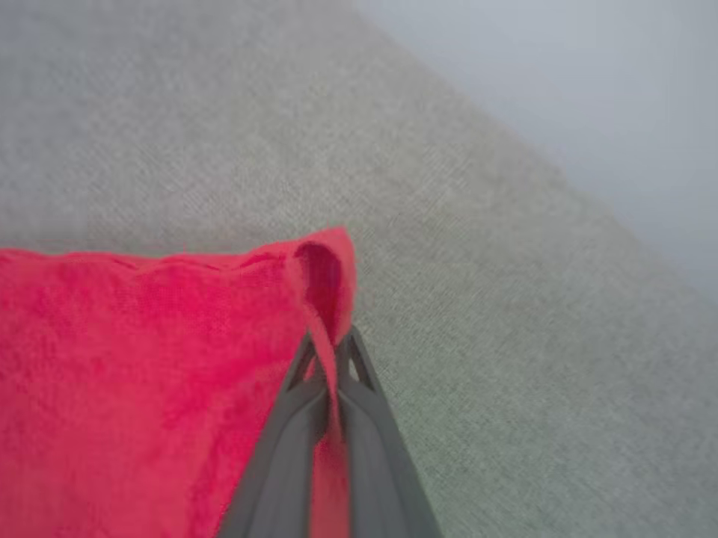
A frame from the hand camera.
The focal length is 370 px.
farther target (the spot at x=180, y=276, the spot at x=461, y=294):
the spot at x=461, y=294
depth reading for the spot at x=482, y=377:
18 centimeters
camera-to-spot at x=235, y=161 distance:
19 centimeters
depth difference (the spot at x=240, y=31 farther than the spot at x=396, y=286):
3 centimeters
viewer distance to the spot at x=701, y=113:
25 centimeters
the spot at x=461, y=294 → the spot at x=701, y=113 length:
22 centimeters
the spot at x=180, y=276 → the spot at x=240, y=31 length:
16 centimeters
